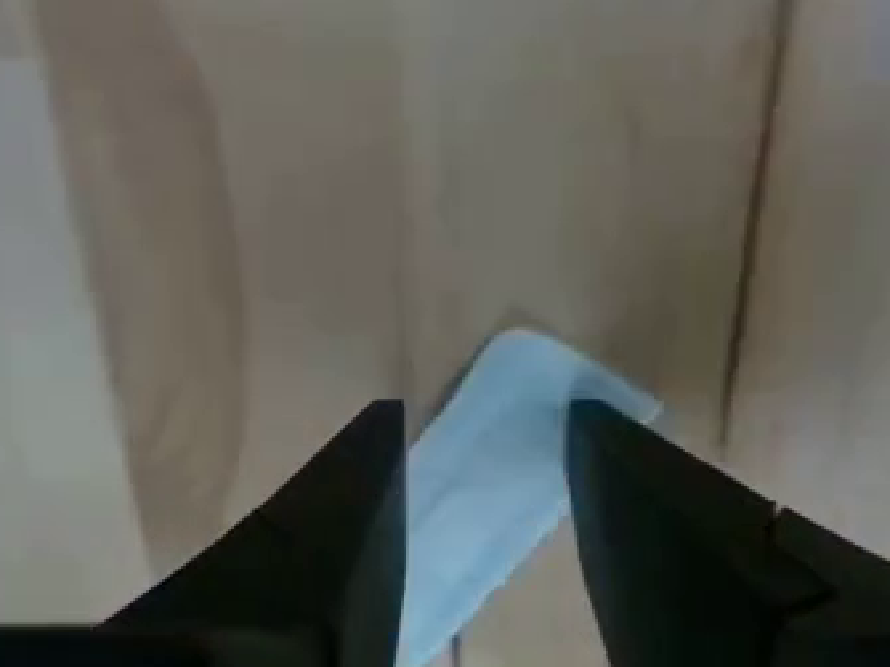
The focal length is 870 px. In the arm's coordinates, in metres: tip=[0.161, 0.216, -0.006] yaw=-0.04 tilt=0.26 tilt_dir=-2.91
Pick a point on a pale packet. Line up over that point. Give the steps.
Pale packet: at (484, 476)
Going straight down, the gripper lands at: (511, 449)
Offset right in the picture ≈ -0.003 m
Offset up in the picture ≈ -0.004 m
Picture right, in the arm's axes = (cos(yaw), sin(yaw)) = (cos(-0.04), sin(-0.04)) = (0.999, -0.040)
Picture up, in the arm's axes = (-sin(yaw), cos(yaw)) = (0.040, 0.999)
Move = offset right · picture right + offset up · picture up = -0.003 · (0.999, -0.040) + (-0.004) · (0.040, 0.999) = (-0.003, -0.004) m
New position = tip + move = (0.161, 0.216) + (-0.003, -0.004) = (0.158, 0.212) m
Distance to move = √((-0.003)² + (-0.004)²) = 0.005 m
Lined up before the move (within 0.02 m)? 0.005 < 0.02, so yes
